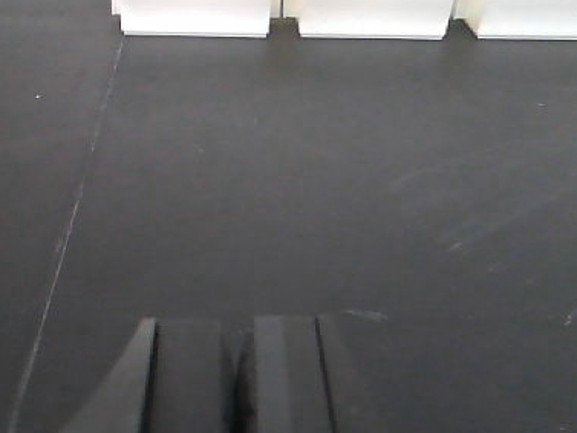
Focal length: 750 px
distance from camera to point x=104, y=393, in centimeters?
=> approximately 9.3 centimeters
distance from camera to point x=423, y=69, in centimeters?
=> approximately 62.2 centimeters
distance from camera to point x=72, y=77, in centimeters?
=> approximately 57.2 centimeters
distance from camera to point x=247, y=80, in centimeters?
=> approximately 58.8 centimeters
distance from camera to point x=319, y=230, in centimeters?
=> approximately 42.2 centimeters
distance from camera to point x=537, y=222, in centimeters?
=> approximately 44.2 centimeters
